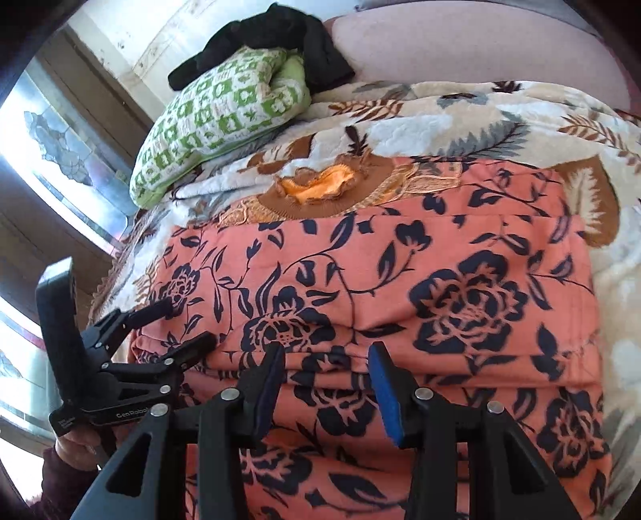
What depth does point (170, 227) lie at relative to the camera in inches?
16.16

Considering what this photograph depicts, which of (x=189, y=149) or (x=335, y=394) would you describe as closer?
(x=335, y=394)

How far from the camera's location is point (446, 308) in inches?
5.38

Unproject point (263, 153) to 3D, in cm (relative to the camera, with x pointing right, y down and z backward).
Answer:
(-9.9, -20.6, -34.6)

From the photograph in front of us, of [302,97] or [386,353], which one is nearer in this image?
[386,353]

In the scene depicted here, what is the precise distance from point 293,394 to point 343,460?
5.5cm

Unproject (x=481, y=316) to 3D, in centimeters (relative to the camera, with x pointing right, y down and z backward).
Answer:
(9.0, 1.9, -12.0)

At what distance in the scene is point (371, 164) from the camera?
0.769ft

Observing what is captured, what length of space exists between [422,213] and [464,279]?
6.9 centimetres

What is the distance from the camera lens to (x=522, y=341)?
9.8cm

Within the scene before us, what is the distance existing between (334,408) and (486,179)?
0.212 meters

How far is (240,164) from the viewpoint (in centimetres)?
36.9

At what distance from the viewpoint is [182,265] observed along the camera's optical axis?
27.6 centimetres

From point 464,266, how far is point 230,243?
22.1 centimetres

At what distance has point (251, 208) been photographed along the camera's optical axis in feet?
0.876

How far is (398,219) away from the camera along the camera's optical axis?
6.81 inches

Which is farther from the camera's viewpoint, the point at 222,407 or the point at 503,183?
the point at 503,183
